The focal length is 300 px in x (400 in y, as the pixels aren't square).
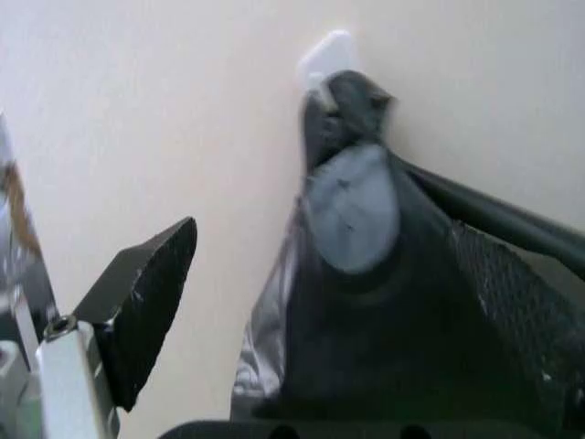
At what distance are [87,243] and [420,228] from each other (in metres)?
0.512

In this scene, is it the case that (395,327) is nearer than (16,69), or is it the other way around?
(395,327)

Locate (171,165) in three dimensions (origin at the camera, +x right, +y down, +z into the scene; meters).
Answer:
(-0.148, -0.053, 0.374)

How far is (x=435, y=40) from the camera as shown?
0.739ft

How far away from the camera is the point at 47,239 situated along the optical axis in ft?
1.776

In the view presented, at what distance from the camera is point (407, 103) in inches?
9.47

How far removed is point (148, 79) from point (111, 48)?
7.9cm

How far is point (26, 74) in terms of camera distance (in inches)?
19.93

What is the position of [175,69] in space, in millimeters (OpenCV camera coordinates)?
(-135, -136, 353)

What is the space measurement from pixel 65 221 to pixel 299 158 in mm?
453

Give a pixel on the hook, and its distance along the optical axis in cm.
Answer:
(327,58), 26.4 cm

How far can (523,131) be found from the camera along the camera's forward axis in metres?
0.206

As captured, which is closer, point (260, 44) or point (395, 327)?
point (395, 327)

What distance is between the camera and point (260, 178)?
313 millimetres

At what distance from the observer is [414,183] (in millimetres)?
190

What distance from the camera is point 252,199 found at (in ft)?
1.055

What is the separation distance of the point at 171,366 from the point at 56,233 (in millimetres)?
303

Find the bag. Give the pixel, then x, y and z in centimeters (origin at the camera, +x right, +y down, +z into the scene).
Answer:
[384,302], at (6.2, 3.9, 19.4)
